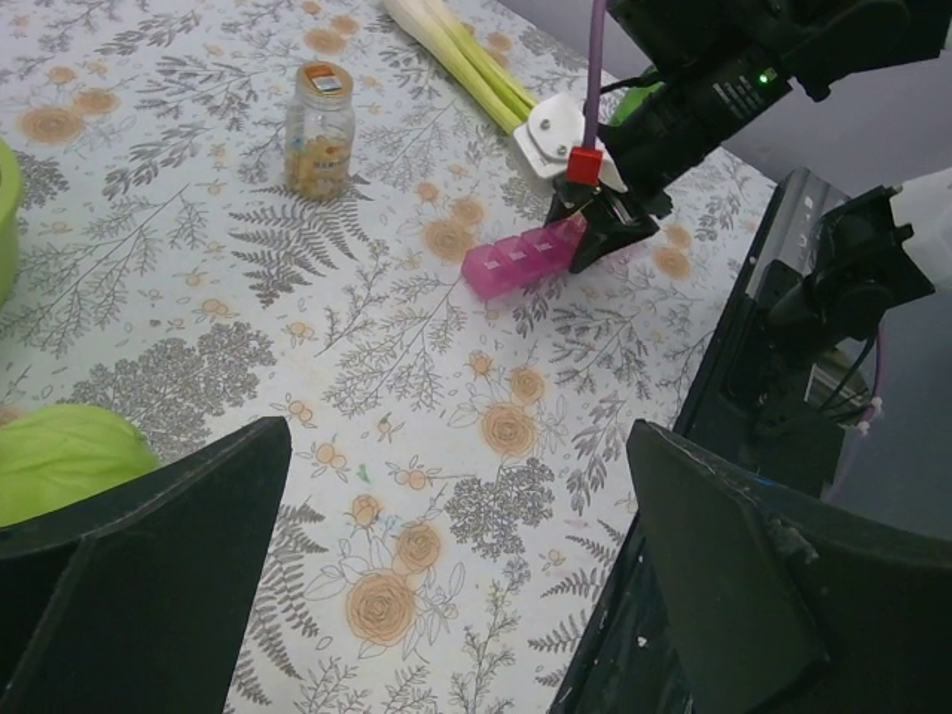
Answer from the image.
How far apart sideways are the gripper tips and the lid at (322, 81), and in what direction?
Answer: Left: 9.9 centimetres.
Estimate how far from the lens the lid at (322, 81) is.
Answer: ~40.0 centimetres.
